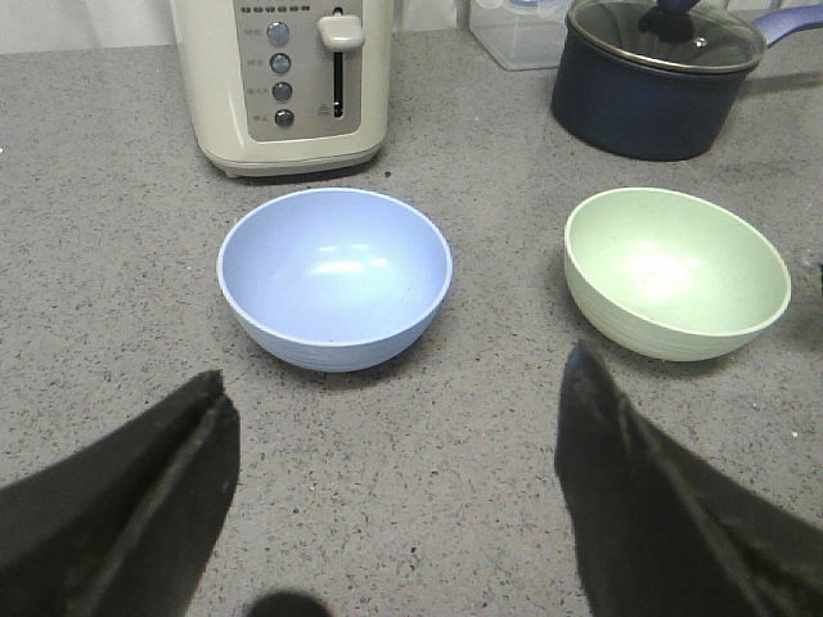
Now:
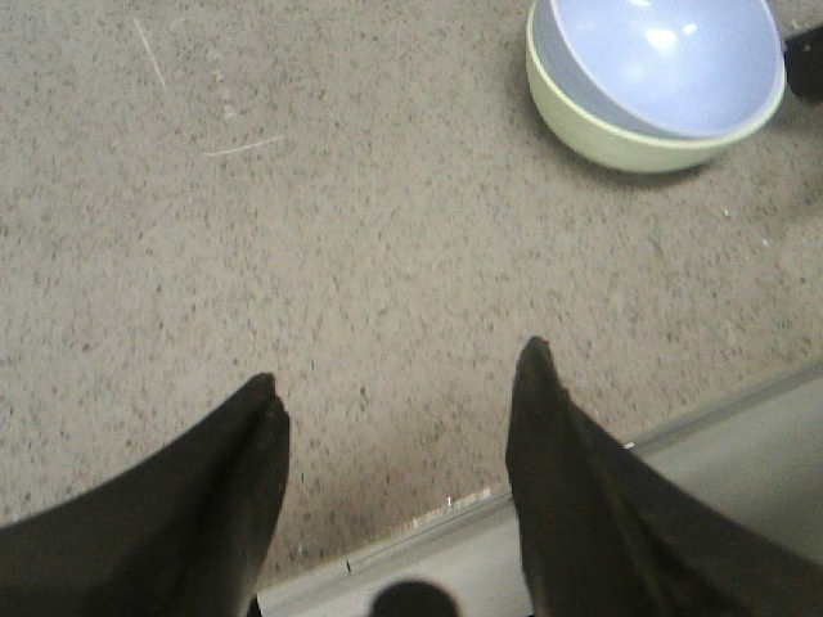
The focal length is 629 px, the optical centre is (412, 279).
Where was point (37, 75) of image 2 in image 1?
[152, 252]
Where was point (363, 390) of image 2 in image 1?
[413, 549]
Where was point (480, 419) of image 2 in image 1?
[528, 588]
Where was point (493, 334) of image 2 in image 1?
[539, 503]
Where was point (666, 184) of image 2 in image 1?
[696, 376]
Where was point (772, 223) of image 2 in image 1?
[799, 417]
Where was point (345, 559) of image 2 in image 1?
out of view
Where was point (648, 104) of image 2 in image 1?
[673, 305]
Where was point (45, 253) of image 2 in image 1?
[136, 399]
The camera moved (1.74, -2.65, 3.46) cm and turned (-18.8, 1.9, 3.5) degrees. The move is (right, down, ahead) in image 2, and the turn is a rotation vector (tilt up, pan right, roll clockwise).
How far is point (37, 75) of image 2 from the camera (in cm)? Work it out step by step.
In image 1: (152, 252)
Lens distortion: small
Corrected for the turn = (152, 252) rotated by (18.8, -1.9, -3.5) degrees = (100, 51)
Shift in x = 100 - 37 = 63 px
Pixels from centre = 100 - 412 = -312 px
Depth = (focal length · move right - pixels from centre · move ahead) / shift = (629 · 1.74 - (-312) · 3.46) / 63 = (1094.46 - (-1079.52)) / 63 = 2173.98 / 63 = 34.5 cm
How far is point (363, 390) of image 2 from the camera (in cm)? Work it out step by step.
In image 1: (413, 549)
Lens distortion: small
Corrected for the turn = (413, 549) rotated by (18.8, -1.9, -3.5) degrees = (402, 328)
Shift in y = 328 - 390 = -62 px
Pixels from centre = 328 - 279 = 49 px
Depth = (focal length · move down - pixels from centre · move ahead) / shift = (629 · (-2.65) - 49 · 3.46) / (-62) = (-1666.85 - 169.54) / (-62) = -1836.39 / (-62) = 29.6 cm
